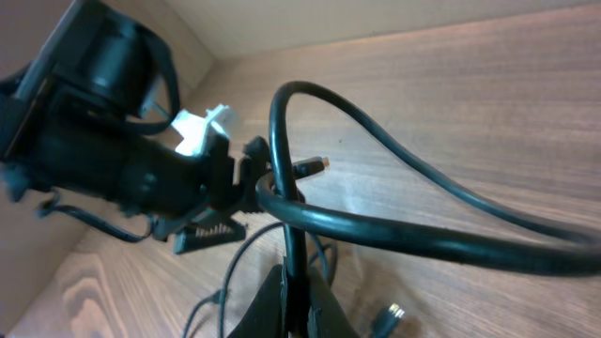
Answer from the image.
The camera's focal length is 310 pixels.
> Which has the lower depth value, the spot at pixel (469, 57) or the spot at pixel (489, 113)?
The spot at pixel (489, 113)
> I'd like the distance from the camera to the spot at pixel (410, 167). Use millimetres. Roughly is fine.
325 mm
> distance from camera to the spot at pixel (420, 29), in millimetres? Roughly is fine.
447 mm
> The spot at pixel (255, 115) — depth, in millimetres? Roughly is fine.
562 mm
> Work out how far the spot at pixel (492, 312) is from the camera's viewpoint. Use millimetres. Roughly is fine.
223 mm
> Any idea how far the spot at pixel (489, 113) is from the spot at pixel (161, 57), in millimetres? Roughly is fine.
313 mm
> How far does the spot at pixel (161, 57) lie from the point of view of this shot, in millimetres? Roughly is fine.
223 mm
